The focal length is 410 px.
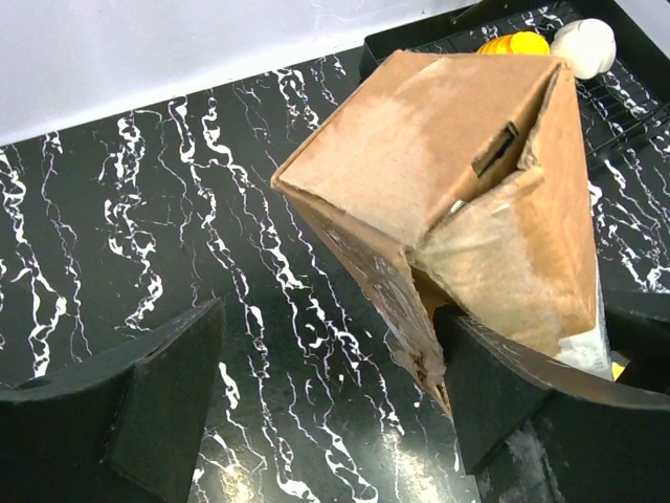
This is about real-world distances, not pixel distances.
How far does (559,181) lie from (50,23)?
0.547 metres

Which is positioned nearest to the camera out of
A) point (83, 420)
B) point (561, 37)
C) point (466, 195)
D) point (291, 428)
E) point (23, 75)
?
point (83, 420)

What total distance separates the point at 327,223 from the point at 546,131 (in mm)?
66

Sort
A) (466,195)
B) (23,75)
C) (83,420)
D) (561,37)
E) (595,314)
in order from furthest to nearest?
(561,37)
(23,75)
(595,314)
(466,195)
(83,420)

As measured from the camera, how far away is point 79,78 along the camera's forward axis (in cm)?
50.7

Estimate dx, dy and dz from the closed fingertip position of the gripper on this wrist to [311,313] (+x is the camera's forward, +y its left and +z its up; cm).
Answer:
(33.9, 2.8, -5.1)

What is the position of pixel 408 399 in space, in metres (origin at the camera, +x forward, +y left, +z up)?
(0.463, -0.082, -0.164)

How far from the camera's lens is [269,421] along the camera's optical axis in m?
0.444

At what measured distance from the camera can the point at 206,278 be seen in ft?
1.621

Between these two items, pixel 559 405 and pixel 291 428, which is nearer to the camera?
pixel 559 405

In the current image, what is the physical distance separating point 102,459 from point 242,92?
597 millimetres

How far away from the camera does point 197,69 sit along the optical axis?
575 mm

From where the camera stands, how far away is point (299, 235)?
52.2cm

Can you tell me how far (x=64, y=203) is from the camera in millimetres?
512

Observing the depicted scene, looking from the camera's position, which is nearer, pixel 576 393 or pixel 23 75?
pixel 576 393

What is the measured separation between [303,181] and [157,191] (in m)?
0.454

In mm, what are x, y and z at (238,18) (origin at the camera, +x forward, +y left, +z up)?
(531, 129, 311)

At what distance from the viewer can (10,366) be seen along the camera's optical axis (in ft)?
1.450

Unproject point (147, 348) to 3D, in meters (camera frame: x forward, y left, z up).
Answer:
(0.092, 0.043, -0.021)

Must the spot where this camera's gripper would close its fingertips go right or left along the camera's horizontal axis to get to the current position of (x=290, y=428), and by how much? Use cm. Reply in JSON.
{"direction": "left", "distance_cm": 4.8}

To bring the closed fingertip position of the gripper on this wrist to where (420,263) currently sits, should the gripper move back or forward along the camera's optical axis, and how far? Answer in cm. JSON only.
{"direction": "back", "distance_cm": 4.8}

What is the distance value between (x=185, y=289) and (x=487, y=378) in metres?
0.445

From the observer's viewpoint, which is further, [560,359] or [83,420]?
[560,359]

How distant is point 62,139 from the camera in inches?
21.39

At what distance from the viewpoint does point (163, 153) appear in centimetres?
54.8

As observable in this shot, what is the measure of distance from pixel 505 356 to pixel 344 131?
8.9 centimetres

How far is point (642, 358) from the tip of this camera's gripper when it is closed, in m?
0.175
